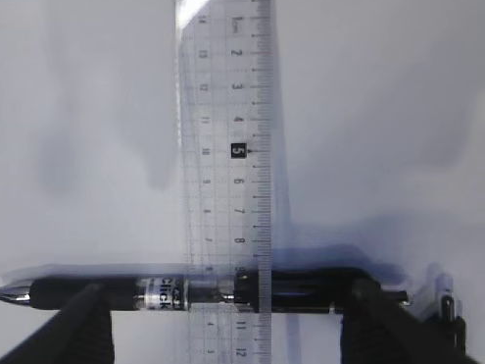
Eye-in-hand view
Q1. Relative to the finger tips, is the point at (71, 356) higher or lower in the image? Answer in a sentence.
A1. The point at (71, 356) is lower in the image.

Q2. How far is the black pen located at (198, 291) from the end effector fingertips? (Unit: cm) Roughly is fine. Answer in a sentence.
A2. The black pen located at (198, 291) is located 5 cm from the end effector's fingertips.

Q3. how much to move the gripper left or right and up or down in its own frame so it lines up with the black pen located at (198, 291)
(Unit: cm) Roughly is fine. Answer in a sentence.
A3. The alignment correction needed for the black pen located at (198, 291) in the end effector's frame is 1 cm to the left and 3 cm down.

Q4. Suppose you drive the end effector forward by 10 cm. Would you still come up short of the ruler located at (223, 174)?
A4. no

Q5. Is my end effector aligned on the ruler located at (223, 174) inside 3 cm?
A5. yes

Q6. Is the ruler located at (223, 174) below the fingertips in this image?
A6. No.

